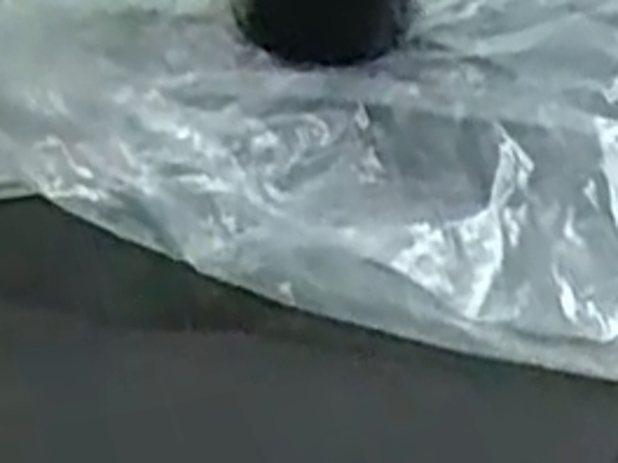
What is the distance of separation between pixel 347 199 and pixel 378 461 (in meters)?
0.08

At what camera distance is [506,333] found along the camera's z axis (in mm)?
420

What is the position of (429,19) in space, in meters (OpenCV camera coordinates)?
(0.043, -0.076, 0.520)

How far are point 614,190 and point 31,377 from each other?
0.19 m

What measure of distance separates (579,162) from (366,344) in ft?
0.34

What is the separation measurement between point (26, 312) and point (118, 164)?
5.1 cm

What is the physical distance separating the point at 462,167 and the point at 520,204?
23mm

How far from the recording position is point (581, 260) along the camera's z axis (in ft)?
1.40

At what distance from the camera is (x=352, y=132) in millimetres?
462

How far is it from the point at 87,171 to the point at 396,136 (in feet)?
0.34

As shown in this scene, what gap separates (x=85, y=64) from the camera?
441 millimetres

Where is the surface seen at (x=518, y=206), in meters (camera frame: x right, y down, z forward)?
(0.065, -0.008, 0.444)

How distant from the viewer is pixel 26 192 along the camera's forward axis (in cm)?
42.7

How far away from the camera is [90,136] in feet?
1.40

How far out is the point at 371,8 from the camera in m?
0.54

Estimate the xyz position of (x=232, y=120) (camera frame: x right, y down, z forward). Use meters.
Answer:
(-0.024, -0.036, 0.467)

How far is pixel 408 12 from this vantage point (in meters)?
0.53

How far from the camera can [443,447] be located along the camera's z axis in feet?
1.45
